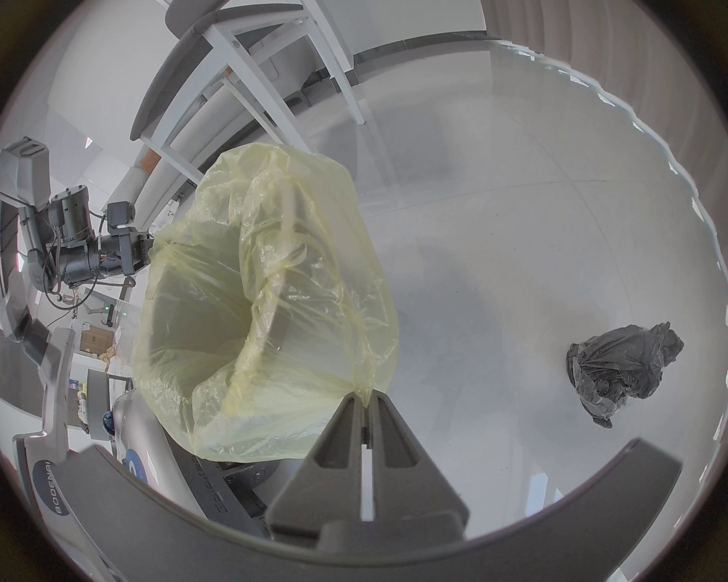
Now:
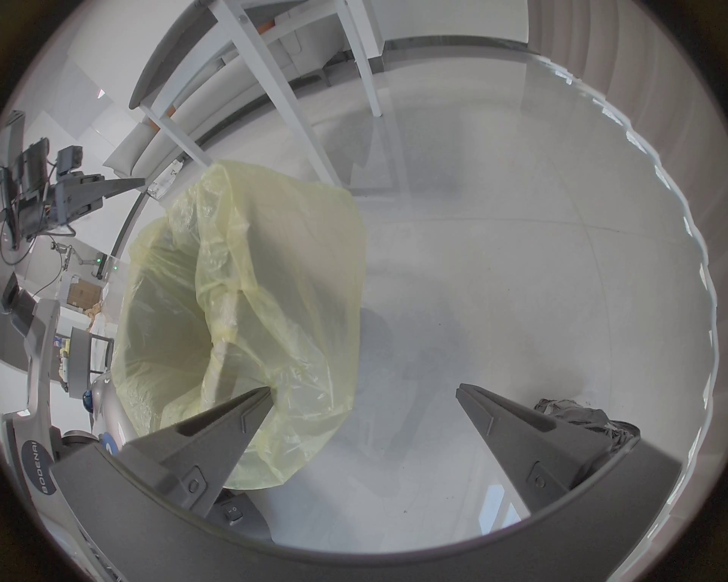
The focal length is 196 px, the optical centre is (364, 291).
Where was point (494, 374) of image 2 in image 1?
[520, 328]
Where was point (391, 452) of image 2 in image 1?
[434, 430]
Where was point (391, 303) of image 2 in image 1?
[406, 282]
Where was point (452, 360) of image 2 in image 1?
[477, 323]
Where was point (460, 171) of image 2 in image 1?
[445, 156]
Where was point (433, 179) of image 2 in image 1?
[422, 168]
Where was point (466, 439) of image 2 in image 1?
[508, 400]
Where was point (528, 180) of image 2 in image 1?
[509, 152]
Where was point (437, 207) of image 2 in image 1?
[431, 190]
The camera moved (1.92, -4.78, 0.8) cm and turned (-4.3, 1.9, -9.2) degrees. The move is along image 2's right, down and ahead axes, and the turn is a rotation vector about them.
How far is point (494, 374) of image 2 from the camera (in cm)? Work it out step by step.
Same point in image 1: (520, 328)
Lens distortion: too large to triangulate
Estimated depth ~ 23.2 cm
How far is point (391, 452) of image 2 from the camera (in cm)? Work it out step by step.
Same point in image 1: (434, 430)
Lens distortion: too large to triangulate
Estimated depth ~ 23.5 cm
